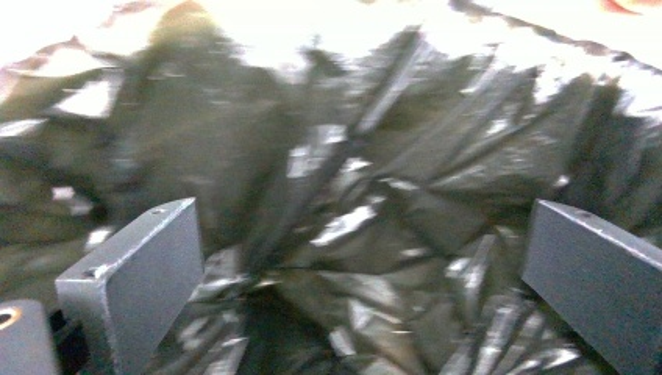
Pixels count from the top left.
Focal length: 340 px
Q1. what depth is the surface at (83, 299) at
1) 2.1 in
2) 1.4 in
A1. 1

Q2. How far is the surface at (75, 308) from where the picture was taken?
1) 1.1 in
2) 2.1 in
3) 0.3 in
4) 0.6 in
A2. 2

